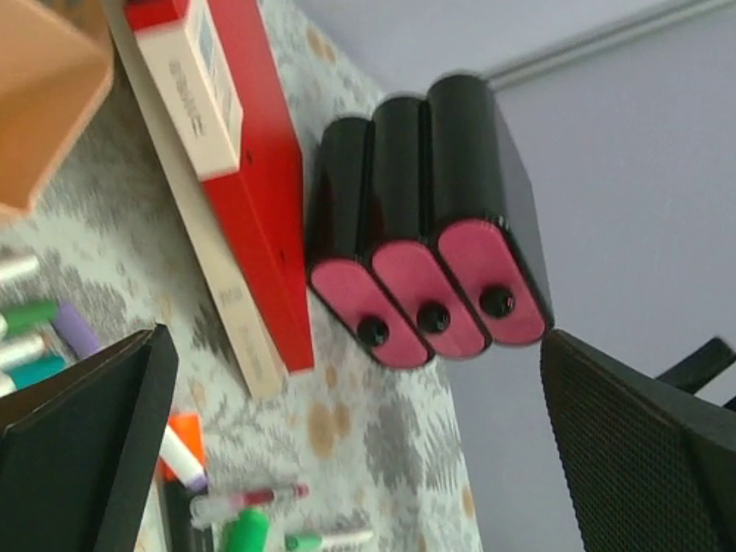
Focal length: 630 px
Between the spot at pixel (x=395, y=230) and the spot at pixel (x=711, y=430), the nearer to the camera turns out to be the spot at pixel (x=711, y=430).
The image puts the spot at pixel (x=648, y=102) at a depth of 876 millimetres.
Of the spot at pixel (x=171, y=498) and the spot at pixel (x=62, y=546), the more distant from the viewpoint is the spot at pixel (x=171, y=498).
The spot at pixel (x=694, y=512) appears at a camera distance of 80 millimetres.
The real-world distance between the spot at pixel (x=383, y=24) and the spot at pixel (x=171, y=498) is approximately 633 millimetres.
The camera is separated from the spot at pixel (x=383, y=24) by 786 millimetres.
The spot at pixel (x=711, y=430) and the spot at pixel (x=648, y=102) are 903 millimetres apart.
